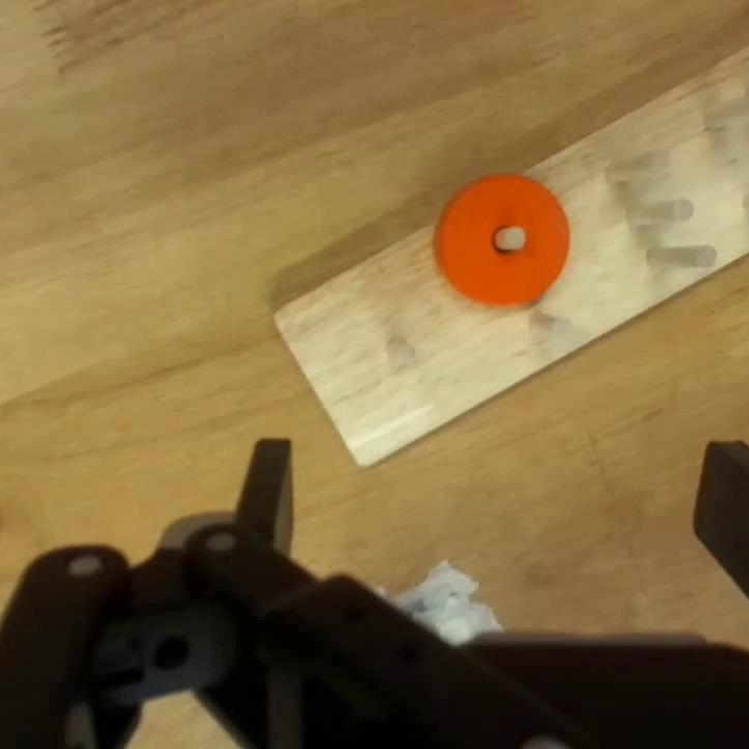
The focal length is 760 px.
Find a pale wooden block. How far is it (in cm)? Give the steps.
Position in the image: (387, 300)
Endpoints: (576, 142), (664, 300)
Apparent size = √((664 − 576)² + (300 − 142)²) = 181 px
Actual size ≈ 5.4 cm
Distance from the camera = focal length × actual size / apparent size = 760 × 5.4 / 181 = 22.7 cm
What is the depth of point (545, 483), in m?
0.245
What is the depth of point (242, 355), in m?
0.229
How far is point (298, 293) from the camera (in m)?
0.228
